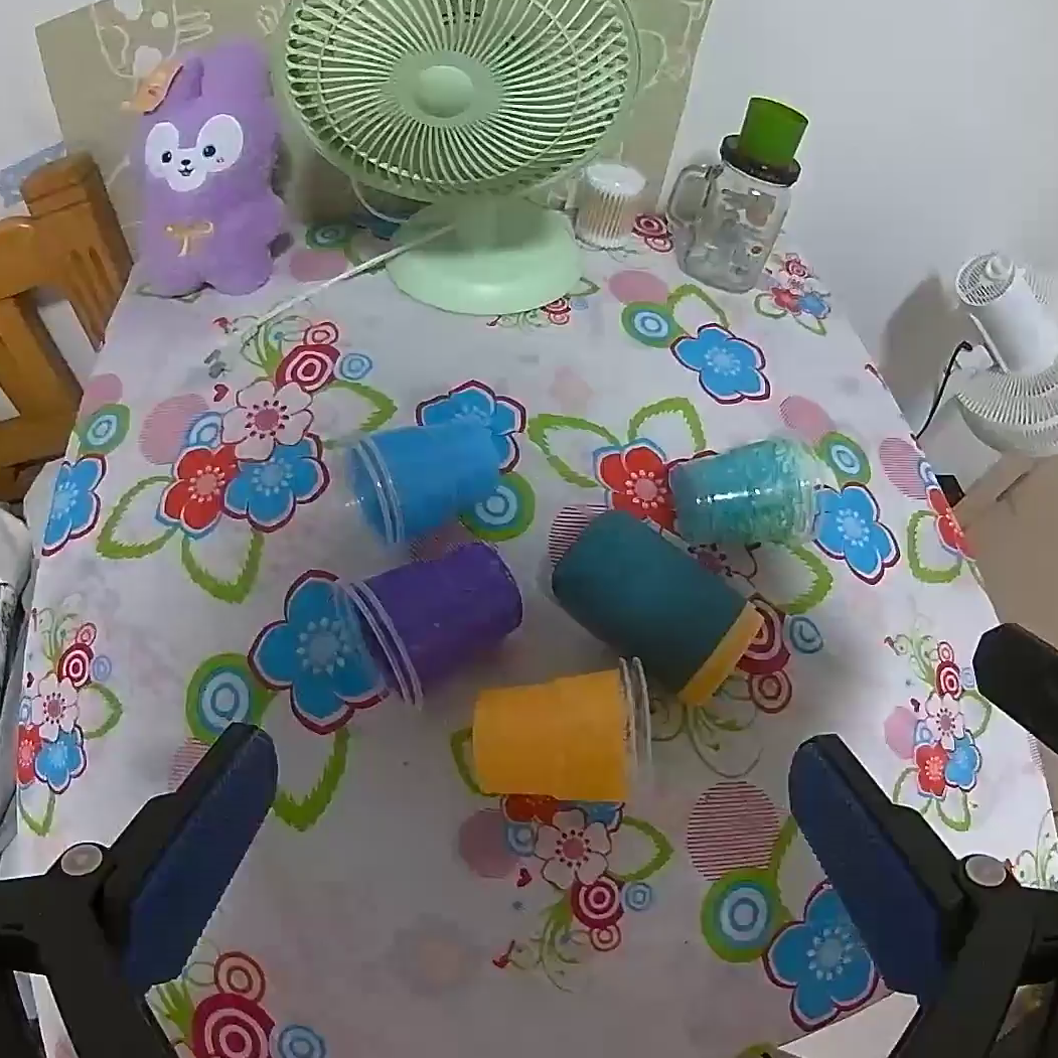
Lengthwise, the blue cup at column 413, row 479 comes in at around 9.0 centimeters.
Ranking the purple cup at column 430, row 615 and the cotton-swab jar at column 609, row 188 by depth, the farther comes out as the cotton-swab jar.
The width of the blue cup at column 413, row 479 is 5.9 centimeters.
